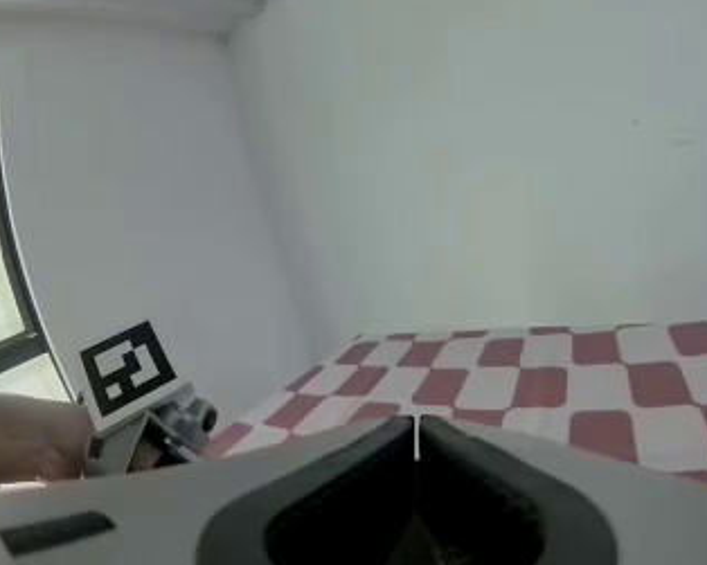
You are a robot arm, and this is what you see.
greater camera distance (the spot at (x=446, y=194), the spot at (x=217, y=91)) = the spot at (x=217, y=91)
estimated 3D distance, the spot at (x=248, y=320) to the spot at (x=248, y=41) = 4 feet
the spot at (x=248, y=320) camera range = 5 feet
